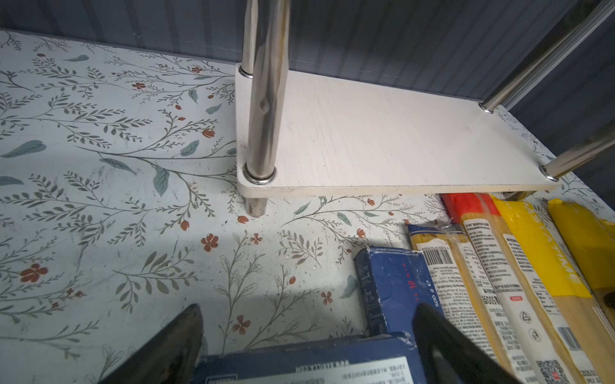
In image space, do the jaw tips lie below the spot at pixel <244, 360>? No.
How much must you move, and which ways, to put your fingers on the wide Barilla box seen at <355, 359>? To get to the wide Barilla box seen at <355, 359>: 1.2 inches right, 2.1 inches down and 0.5 inches forward.
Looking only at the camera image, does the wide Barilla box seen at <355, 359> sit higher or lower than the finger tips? In the camera image, the wide Barilla box seen at <355, 359> appears lower than the finger tips.
